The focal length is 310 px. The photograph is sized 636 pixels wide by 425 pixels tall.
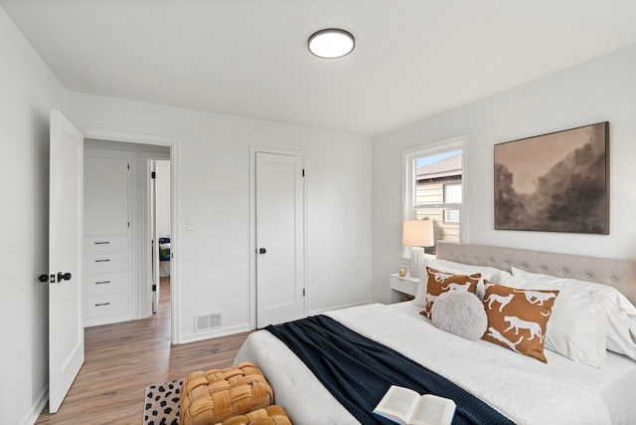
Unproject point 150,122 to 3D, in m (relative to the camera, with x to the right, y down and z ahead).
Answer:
(-1.68, -0.90, 3.15)

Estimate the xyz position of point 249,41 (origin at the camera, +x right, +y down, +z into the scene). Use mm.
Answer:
(-435, -1093, 2004)

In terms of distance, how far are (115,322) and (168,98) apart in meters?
2.87

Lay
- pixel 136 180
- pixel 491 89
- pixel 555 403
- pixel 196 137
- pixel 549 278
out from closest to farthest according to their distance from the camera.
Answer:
pixel 555 403 → pixel 549 278 → pixel 491 89 → pixel 196 137 → pixel 136 180

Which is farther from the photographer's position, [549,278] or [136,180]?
[136,180]

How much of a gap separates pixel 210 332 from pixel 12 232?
2.08 metres

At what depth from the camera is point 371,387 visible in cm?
149

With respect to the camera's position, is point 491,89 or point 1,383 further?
point 491,89

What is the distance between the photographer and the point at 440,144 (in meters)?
3.40

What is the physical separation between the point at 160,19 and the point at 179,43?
247 mm

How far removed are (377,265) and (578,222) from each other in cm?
247

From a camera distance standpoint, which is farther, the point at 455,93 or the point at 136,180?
the point at 136,180

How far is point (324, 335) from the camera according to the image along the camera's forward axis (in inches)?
81.5

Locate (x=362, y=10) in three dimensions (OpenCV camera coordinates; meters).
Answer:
(0.24, -1.09, 1.69)

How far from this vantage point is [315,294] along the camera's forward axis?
161 inches

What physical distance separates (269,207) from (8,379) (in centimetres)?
252

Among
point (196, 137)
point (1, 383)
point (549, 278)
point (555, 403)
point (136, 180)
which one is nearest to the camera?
point (555, 403)

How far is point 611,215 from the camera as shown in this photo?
6.95 ft

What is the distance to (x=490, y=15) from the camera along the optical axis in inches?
68.3

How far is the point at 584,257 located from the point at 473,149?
4.29 feet

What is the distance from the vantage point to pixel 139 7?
1.68 metres

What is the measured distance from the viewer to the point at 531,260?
2.48 metres

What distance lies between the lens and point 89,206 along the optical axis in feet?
12.6
